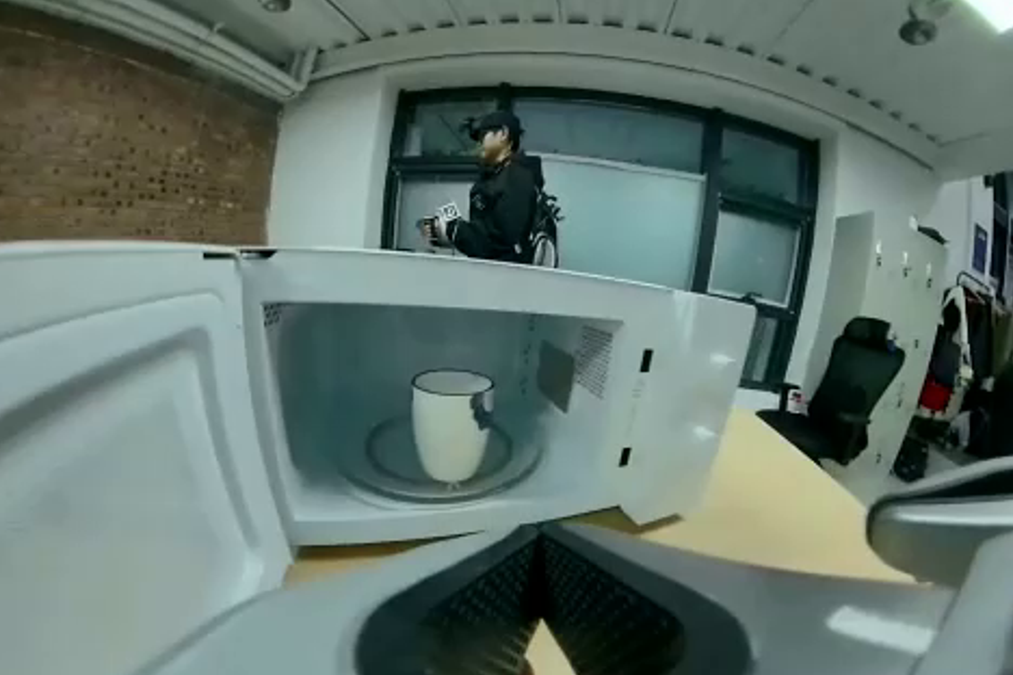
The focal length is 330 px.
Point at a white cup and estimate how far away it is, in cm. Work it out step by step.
Location: (453, 422)
Edges: (412, 429), (490, 429)
Size in the image = 490 − 412 = 78 px
Actual size ≈ 7.1 cm
Distance = focal length × actual size ÷ size in the image = 330 × 7.1 ÷ 78 = 30.0 cm
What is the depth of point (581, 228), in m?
2.46
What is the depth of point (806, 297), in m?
2.27
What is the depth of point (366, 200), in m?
2.28
